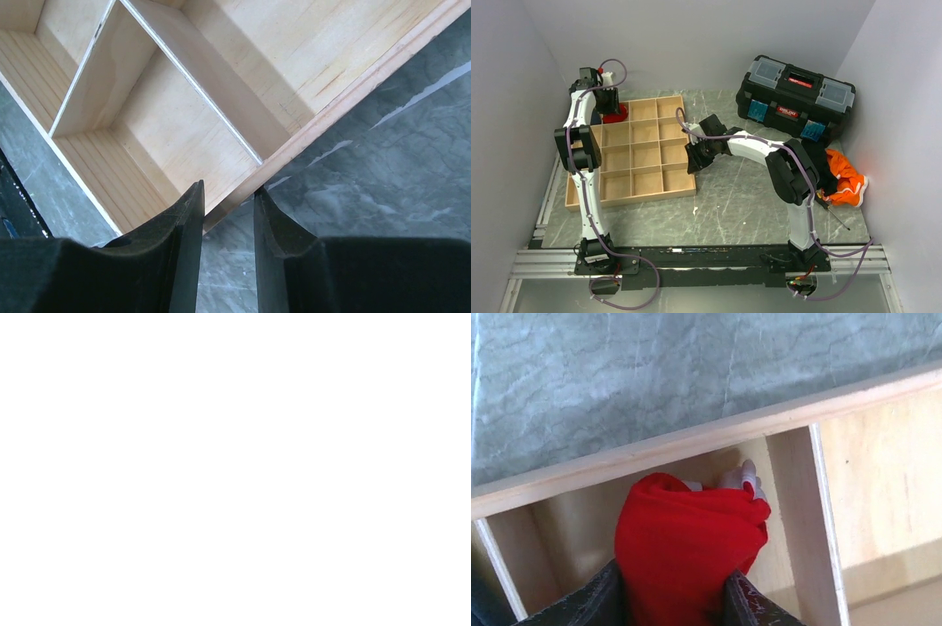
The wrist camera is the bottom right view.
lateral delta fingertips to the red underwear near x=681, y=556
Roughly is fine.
3 mm right
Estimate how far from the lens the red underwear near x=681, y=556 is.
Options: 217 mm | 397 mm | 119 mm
119 mm
